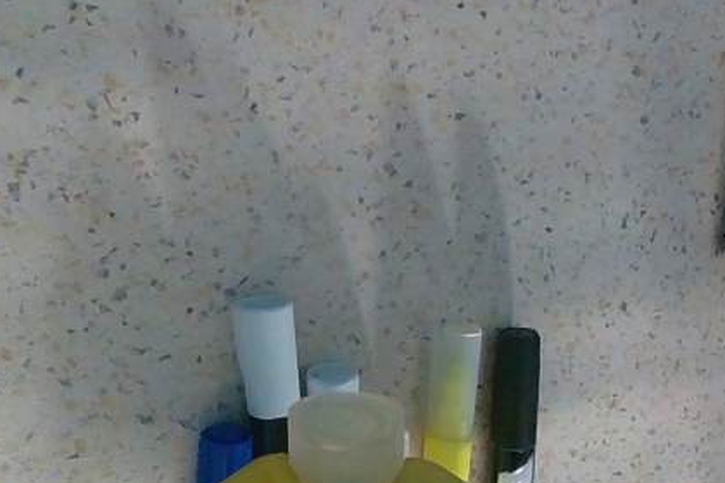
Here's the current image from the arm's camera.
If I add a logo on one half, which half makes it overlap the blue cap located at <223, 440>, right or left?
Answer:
Left
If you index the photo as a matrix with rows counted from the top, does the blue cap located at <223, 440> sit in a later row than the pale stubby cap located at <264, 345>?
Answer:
Yes
